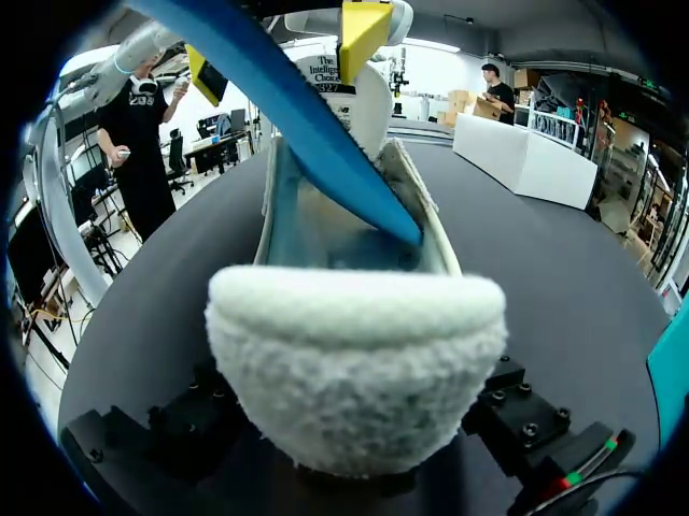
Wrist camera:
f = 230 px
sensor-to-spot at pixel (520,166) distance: 0.340 m
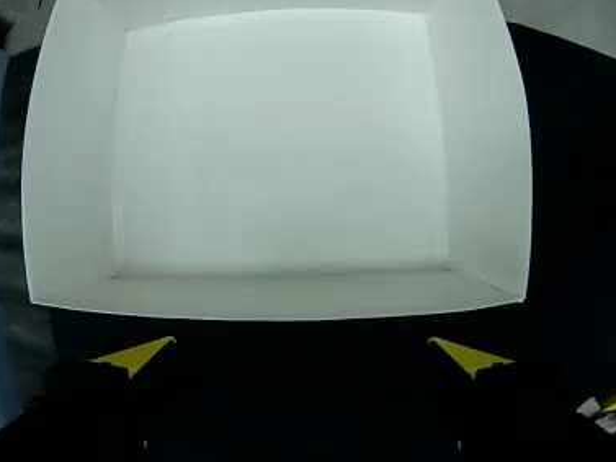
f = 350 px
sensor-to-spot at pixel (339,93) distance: 0.341 m
